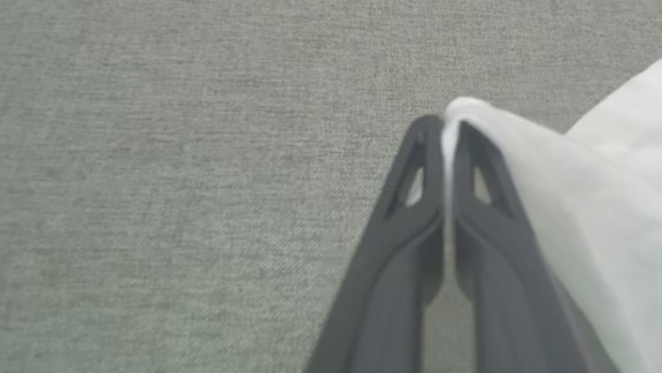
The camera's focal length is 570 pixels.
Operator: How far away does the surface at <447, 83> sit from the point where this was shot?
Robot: approximately 18.3 cm
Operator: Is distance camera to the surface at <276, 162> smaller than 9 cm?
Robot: no
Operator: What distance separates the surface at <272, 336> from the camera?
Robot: approximately 15.6 cm
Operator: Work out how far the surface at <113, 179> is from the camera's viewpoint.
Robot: approximately 17.7 cm
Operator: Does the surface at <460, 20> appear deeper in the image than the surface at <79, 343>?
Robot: yes
